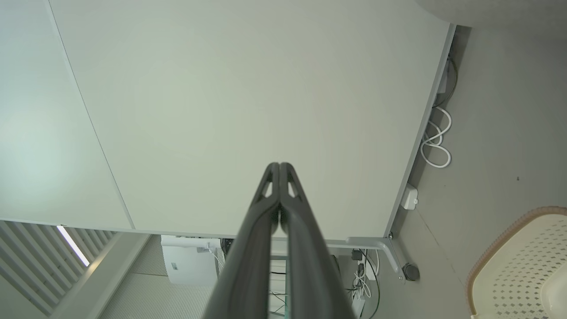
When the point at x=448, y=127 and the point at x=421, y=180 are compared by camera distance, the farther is the point at x=421, y=180.
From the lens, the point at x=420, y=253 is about 81.4 cm away.
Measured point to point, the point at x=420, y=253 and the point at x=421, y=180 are 27.9 cm apart.
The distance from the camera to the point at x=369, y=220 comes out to 92.6 cm.
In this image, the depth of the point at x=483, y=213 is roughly 54.6 cm.
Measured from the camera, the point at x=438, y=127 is 72.5 cm away.
